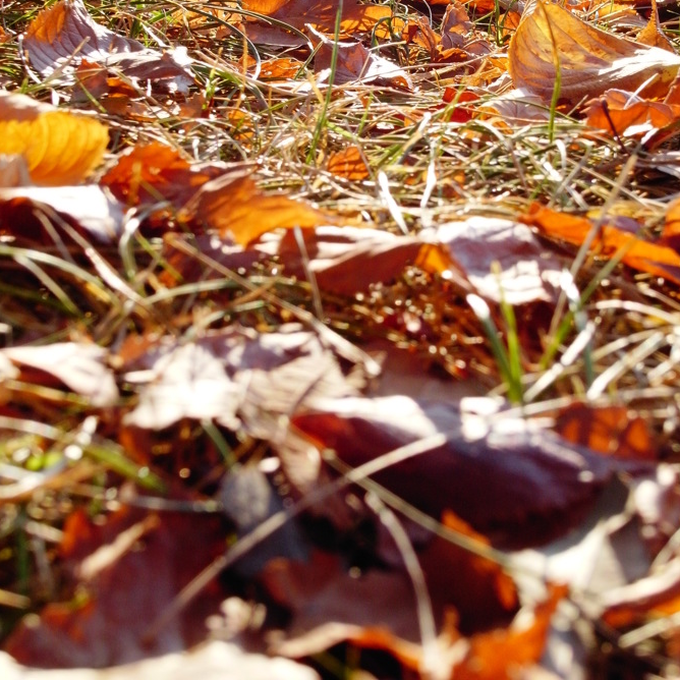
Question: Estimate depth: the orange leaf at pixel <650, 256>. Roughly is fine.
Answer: 0.47 metres

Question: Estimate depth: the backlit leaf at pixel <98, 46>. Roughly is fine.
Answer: 0.63 metres

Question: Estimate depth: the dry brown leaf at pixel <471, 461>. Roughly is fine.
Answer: 0.40 metres

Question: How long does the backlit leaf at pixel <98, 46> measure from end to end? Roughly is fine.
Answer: 0.07 metres

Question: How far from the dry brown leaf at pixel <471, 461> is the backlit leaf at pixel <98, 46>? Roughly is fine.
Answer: 0.30 metres

